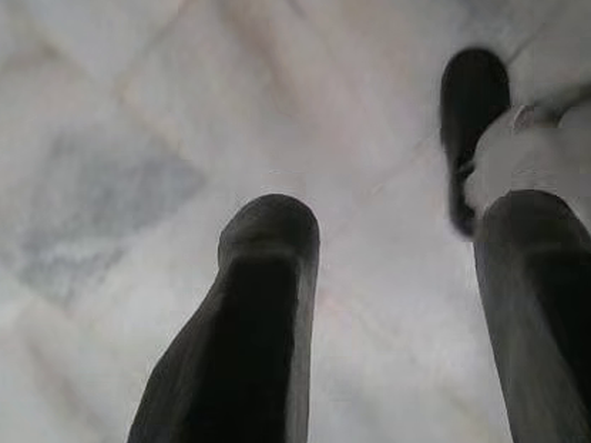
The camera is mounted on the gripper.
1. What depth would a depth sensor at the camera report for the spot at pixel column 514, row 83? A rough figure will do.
Around 542mm.
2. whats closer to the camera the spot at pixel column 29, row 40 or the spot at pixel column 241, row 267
The spot at pixel column 241, row 267.
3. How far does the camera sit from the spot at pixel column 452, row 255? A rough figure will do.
Around 598mm.
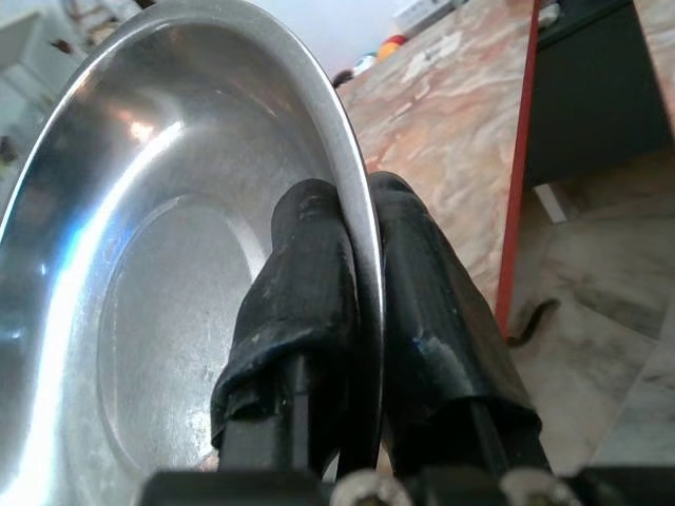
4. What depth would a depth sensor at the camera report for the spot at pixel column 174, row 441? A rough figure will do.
Around 128mm.
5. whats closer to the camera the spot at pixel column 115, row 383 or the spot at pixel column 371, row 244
The spot at pixel column 371, row 244.
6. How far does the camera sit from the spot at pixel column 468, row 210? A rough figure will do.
Around 313mm.
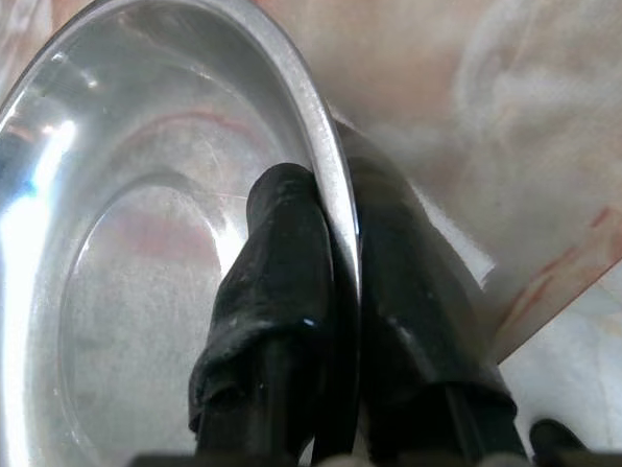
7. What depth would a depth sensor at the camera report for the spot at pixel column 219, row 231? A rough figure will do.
Around 127mm.
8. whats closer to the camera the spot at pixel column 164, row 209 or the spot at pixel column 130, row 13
The spot at pixel column 130, row 13.
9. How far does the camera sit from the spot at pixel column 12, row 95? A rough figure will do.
Around 162mm.
